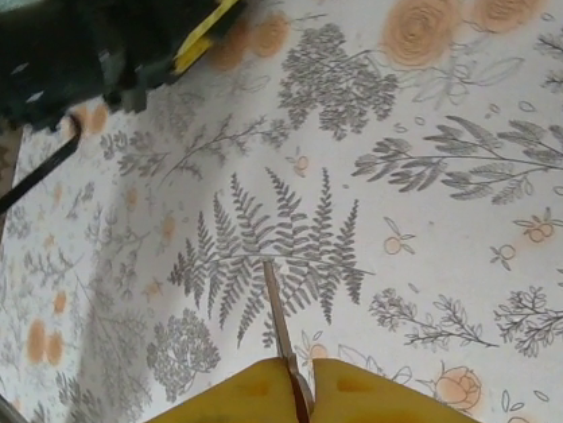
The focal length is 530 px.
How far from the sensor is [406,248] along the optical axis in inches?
9.22

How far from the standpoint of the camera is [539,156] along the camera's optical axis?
19.8 cm

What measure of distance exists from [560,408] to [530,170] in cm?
8.7

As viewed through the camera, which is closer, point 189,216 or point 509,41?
point 509,41

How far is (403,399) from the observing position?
0.249 ft

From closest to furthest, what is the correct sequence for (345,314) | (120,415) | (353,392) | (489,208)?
(353,392) < (489,208) < (345,314) < (120,415)

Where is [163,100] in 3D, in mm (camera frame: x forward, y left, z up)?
(395, 89, 84)

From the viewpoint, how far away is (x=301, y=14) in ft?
0.995

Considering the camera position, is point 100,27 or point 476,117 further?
point 100,27

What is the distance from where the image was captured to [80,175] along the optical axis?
0.478m

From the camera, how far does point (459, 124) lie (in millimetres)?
223

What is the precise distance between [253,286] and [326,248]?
0.056m

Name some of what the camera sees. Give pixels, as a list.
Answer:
- key (280, 318)

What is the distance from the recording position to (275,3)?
0.321 metres

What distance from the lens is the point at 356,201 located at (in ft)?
0.844

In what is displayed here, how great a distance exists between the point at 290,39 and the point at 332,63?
0.131ft

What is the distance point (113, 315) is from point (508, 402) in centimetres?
29.4

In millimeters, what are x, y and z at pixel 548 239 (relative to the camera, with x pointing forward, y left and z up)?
(192, -99, -10)
